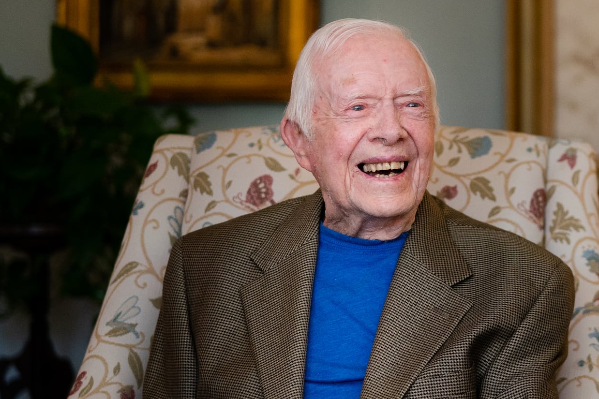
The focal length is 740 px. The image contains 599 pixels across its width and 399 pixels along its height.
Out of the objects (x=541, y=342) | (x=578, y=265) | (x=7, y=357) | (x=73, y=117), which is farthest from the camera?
(x=7, y=357)

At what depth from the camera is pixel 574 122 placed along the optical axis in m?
2.36

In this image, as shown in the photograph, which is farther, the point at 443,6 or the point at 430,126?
the point at 443,6

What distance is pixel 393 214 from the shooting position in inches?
48.9

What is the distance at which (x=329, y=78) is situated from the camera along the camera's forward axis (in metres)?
1.28

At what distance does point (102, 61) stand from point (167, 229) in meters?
1.21

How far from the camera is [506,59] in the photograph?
245 cm

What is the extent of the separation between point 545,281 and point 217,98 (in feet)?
5.22

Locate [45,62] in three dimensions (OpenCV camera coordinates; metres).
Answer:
(-0.92, -0.50, 2.66)

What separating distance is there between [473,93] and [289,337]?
1500mm

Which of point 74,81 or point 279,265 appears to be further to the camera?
point 74,81

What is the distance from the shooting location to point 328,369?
1223mm

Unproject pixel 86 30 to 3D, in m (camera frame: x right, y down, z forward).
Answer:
(-0.75, -0.60, 2.59)

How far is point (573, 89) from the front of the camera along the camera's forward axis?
236 centimetres

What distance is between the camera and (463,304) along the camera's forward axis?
120 centimetres

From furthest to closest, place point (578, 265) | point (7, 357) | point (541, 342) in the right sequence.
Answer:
point (7, 357) > point (578, 265) > point (541, 342)

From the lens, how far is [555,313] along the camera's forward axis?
1.18 m

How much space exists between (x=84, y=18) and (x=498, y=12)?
4.67 feet

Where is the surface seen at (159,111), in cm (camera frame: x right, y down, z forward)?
(-50, -31, 260)

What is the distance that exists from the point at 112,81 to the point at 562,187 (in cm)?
162

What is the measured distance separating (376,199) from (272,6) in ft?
4.78

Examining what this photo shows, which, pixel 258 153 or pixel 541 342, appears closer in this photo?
pixel 541 342

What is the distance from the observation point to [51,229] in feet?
6.81
